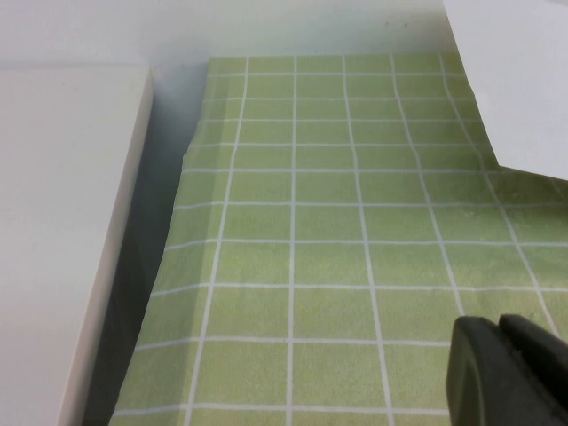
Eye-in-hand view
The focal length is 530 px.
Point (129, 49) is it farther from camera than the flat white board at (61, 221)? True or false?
true
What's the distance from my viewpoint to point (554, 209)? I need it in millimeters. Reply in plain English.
The distance from the camera to point (554, 209) is 374 mm.
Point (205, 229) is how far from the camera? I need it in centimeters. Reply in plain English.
The estimated depth of point (205, 229) from the camera is 36.7 cm.
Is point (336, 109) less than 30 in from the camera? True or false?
true
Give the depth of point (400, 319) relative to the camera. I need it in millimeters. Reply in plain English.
The z-distance from the camera to point (400, 319) is 303 mm.
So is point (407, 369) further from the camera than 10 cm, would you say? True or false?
true
